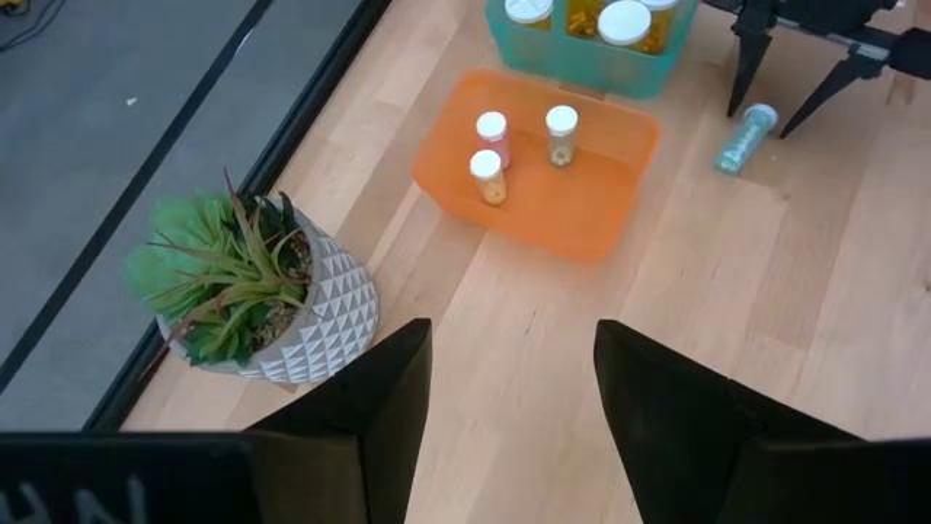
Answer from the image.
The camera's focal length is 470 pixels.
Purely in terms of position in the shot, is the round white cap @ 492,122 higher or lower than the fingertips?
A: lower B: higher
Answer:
B
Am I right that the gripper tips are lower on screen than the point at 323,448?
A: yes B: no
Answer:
B
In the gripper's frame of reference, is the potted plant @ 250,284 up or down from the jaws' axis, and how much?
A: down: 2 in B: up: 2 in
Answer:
A
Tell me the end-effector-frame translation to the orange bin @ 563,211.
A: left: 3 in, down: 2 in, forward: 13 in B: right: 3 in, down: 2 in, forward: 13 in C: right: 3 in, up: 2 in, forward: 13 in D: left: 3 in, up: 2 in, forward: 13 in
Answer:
B
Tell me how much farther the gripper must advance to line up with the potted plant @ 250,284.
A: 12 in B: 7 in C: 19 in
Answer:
B
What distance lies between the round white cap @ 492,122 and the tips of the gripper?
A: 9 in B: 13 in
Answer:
B
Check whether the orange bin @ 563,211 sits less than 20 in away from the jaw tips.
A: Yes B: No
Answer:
A
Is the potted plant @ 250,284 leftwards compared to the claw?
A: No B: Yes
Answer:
B
